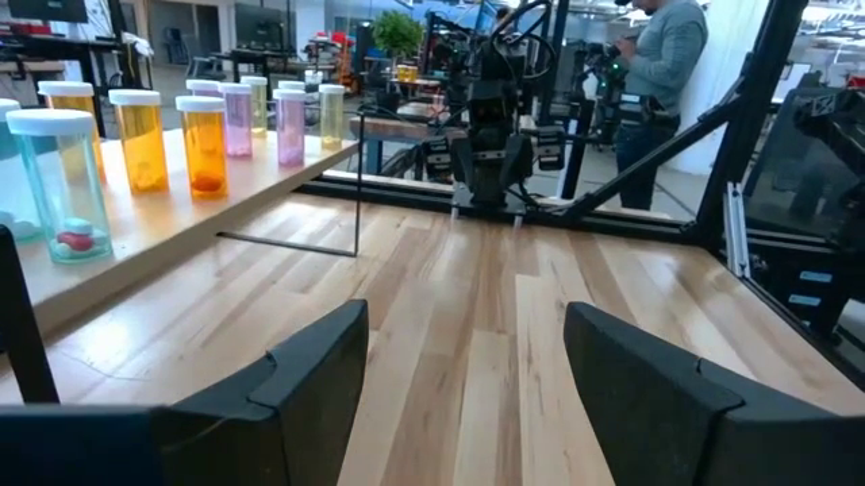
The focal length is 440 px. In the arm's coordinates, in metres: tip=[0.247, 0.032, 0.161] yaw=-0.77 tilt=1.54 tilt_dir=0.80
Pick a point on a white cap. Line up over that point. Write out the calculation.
White cap: at (31, 122)
Spot straight below the gripper: below the image
Error right in the image ≈ -0.167 m
Error up in the image ≈ 0.075 m
Image right, in the arm's axes = (cos(yaw), sin(yaw)) = (cos(-0.77), sin(-0.77)) = (0.718, -0.696)
Image up, in the arm's axes = (-sin(yaw), cos(yaw)) = (0.696, 0.718)
Move = error right · image right + error up · image up = -0.167 · (0.718, -0.696) + 0.075 · (0.696, 0.718) = (-0.068, 0.170) m
Goal = tip + move = (0.247, 0.032) + (-0.068, 0.170) = (0.179, 0.202) m
Distance to move = √((-0.068)² + 0.170²) = 0.183 m
Lined up before the move (within 0.02 m)? 0.183 ≥ 0.02, so no
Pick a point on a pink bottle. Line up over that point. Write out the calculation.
Pink bottle: at (289, 99)
Spot straight below the gripper: below the image
Error right in the image ≈ -0.132 m
Error up in the image ≈ 0.279 m
Image right, in the arm's axes = (cos(yaw), sin(yaw)) = (cos(-0.77), sin(-0.77)) = (0.718, -0.696)
Image up, in the arm's axes = (-sin(yaw), cos(yaw)) = (0.696, 0.718)
Move = error right · image right + error up · image up = -0.132 · (0.718, -0.696) + 0.279 · (0.696, 0.718) = (0.099, 0.292) m
Goal = tip + move = (0.247, 0.032) + (0.099, 0.292) = (0.346, 0.324) m
Distance to move = √(0.099² + 0.292²) = 0.308 m
Lined up before the move (within 0.02 m)? 0.308 ≥ 0.02, so no
